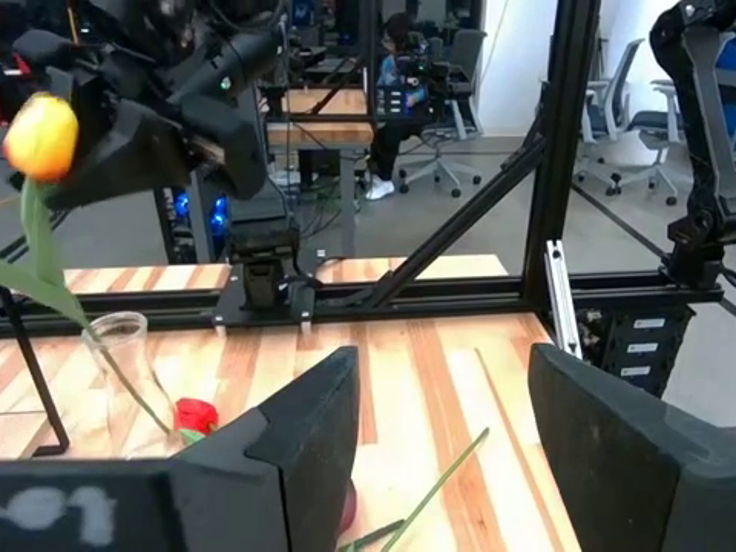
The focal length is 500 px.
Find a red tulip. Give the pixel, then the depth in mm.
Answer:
(193, 414), 471 mm

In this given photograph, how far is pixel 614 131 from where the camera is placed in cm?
341.9

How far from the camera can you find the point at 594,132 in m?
3.500

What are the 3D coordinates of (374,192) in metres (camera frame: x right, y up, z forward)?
(0.052, 0.552, 3.300)

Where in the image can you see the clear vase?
(117,361)

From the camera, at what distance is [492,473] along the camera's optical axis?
43.1 centimetres

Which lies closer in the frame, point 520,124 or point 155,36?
point 155,36

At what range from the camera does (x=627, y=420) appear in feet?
0.218

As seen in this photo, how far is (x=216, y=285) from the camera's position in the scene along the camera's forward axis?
29.54 inches

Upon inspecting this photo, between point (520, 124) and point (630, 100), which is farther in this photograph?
point (520, 124)

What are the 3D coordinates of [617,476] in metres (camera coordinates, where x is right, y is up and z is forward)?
(0.036, -0.029, 0.069)

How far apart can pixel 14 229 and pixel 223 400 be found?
3.147m

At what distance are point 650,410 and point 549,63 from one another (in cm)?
56.2

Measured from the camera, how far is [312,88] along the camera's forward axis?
2.140 m

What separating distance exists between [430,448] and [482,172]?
11.543 feet

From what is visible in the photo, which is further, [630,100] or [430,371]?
[630,100]

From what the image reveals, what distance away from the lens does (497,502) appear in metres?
0.405

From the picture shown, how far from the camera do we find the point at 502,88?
3998 mm

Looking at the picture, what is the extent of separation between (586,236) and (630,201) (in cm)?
82.5
